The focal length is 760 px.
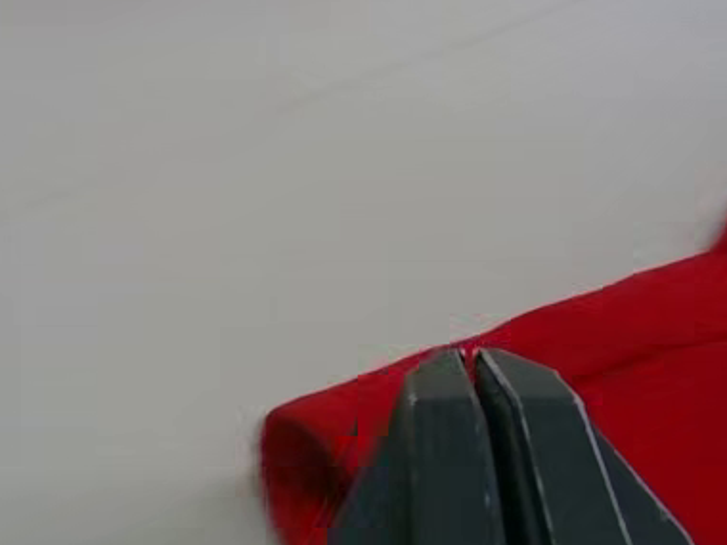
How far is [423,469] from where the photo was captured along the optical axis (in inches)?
2.54

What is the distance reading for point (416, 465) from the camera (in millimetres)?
65

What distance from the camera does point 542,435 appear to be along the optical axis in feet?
0.226

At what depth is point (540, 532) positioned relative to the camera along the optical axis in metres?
0.060

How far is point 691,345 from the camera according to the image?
15.8cm

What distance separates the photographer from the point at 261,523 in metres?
0.130

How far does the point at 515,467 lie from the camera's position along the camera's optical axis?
0.219 feet

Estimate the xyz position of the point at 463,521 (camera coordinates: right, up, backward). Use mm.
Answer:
(8, -20, -60)

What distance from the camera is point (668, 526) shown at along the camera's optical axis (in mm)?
62

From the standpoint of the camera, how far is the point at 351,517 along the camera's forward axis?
0.211 ft
